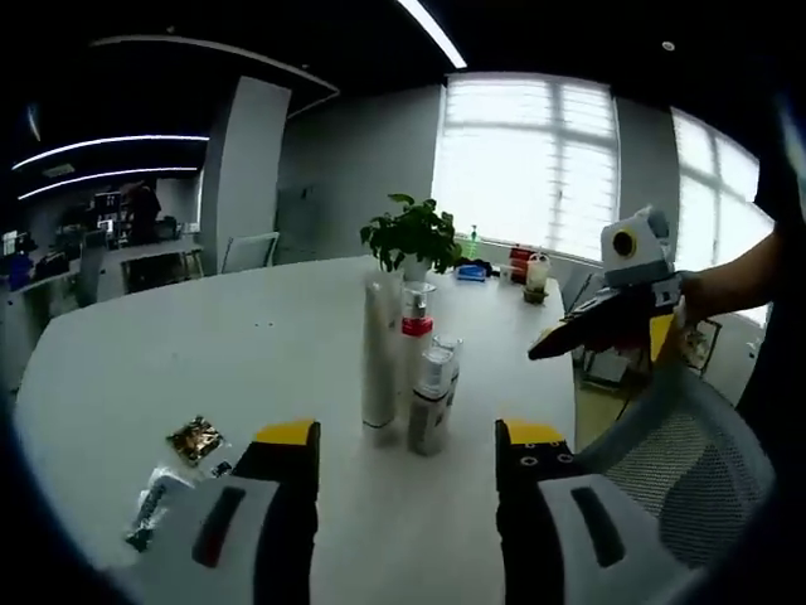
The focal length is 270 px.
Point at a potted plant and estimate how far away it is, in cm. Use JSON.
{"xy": [416, 238], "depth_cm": 92.4}
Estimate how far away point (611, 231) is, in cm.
20.1
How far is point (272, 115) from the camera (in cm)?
216.7
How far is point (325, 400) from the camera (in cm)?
32.8
